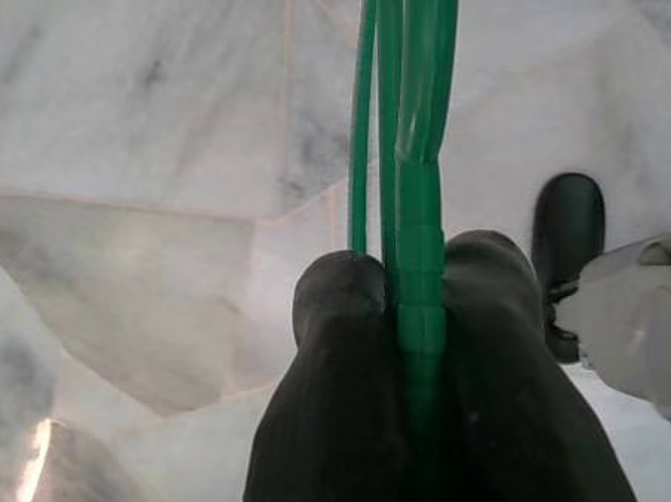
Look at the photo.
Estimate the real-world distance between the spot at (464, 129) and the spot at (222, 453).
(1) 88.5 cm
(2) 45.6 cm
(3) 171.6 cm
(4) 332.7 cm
(2) 45.6 cm
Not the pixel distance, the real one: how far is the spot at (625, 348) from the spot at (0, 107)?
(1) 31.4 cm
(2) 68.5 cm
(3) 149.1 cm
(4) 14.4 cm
(2) 68.5 cm
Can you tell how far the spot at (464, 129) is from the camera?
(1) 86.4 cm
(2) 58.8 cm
(2) 58.8 cm
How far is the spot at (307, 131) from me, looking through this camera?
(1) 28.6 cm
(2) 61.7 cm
(2) 61.7 cm
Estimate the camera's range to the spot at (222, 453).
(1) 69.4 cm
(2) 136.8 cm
(1) 69.4 cm
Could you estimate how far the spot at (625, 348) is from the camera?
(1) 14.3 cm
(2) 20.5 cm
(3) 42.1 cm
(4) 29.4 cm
(4) 29.4 cm
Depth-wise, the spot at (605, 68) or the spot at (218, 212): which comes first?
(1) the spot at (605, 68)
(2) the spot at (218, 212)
(1) the spot at (605, 68)
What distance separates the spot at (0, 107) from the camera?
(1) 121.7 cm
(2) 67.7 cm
(2) 67.7 cm
